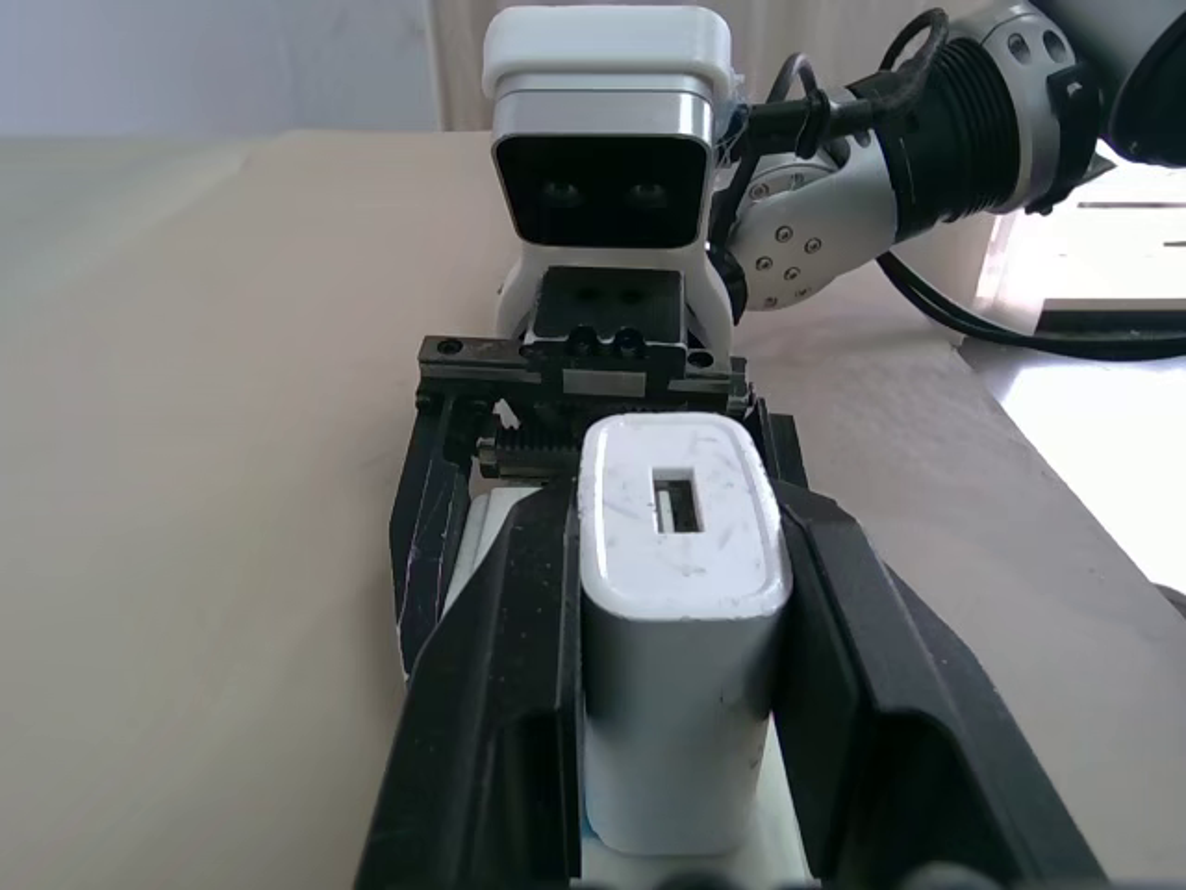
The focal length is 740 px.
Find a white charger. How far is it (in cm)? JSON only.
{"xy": [675, 629], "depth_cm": 7.1}
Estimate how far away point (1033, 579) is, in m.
0.20
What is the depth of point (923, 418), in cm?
26.6
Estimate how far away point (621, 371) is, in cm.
16.6
